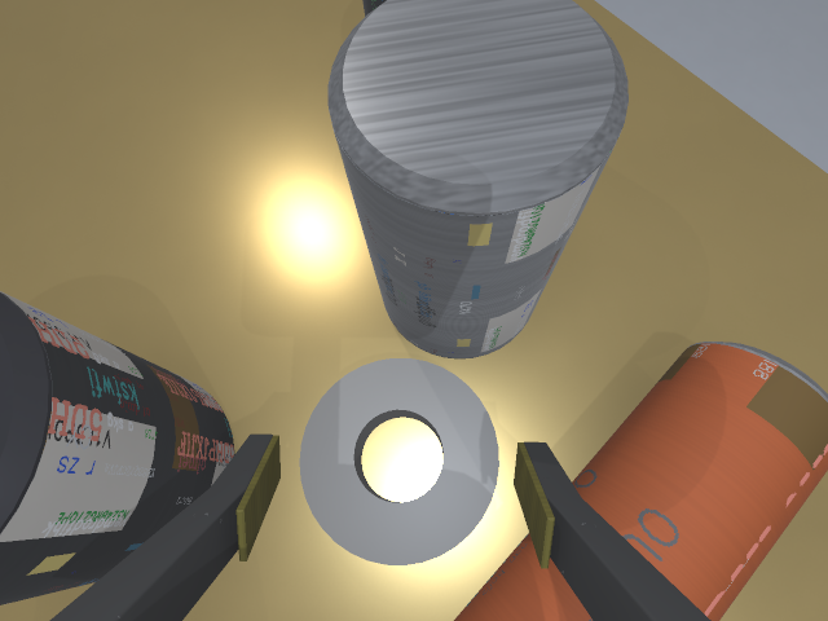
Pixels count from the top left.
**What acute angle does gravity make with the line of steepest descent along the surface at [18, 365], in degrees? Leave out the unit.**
46

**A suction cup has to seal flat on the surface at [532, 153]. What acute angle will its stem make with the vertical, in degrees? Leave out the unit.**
0

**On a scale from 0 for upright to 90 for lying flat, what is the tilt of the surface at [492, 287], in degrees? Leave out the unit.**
0

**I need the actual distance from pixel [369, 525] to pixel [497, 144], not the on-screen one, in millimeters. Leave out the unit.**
133

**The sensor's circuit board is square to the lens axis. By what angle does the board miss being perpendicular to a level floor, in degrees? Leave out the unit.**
70

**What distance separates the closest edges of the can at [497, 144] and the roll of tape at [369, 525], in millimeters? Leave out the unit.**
7

